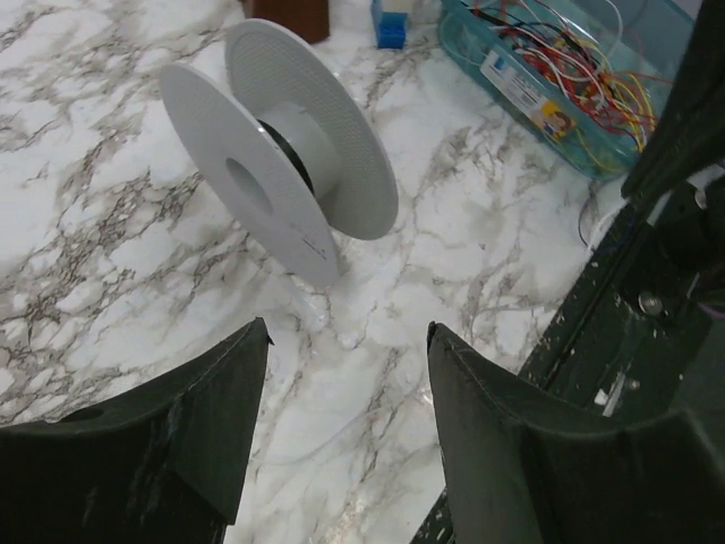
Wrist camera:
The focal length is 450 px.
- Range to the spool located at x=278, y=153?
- 0.260 m
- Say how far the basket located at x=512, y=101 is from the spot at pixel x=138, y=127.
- 0.418 m
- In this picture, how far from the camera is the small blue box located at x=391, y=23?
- 0.526 m
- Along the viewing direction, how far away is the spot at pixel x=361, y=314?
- 0.443 m
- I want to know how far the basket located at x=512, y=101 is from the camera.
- 0.524 m
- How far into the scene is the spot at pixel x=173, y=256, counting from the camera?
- 0.422 m
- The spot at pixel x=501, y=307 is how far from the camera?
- 0.475 m
